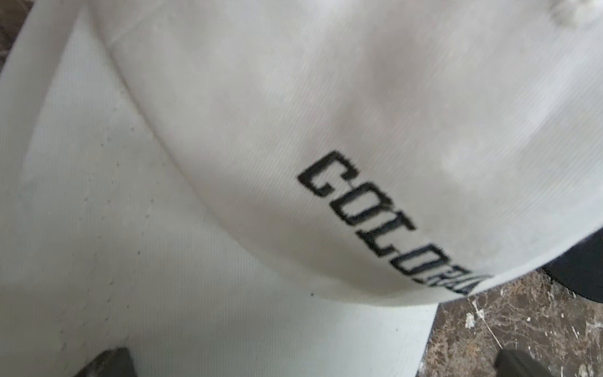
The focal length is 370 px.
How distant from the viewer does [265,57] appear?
2.66 inches

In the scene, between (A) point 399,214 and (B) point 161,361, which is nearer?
(A) point 399,214

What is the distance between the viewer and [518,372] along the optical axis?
0.285 ft

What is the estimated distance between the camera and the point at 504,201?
6.8 cm

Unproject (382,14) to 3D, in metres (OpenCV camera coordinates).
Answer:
(0.014, -0.028, 0.060)

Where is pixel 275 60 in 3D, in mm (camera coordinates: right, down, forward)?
(-5, -22, 67)

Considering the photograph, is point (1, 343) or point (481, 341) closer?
point (1, 343)

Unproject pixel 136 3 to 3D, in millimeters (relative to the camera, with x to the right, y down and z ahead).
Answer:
(-32, -34, 70)

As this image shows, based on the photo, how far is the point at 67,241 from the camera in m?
0.10

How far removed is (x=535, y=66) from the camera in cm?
5.8

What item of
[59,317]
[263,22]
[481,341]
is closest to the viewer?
[263,22]

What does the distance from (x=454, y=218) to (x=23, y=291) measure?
4.35 inches

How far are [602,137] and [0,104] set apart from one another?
14.7cm

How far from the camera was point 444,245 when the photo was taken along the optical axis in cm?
7.5

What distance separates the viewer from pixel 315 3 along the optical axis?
62 millimetres

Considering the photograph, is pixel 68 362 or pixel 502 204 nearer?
pixel 502 204

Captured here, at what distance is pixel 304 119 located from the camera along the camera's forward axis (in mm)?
70

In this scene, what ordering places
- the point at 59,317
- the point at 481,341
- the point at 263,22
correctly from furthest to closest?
the point at 481,341 > the point at 59,317 > the point at 263,22

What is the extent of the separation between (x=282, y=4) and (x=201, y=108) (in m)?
0.03

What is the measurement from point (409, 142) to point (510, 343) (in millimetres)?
231

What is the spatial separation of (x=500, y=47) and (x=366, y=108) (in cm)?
2.3

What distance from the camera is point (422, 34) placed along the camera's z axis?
0.06 meters

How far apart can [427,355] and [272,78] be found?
7.02 inches
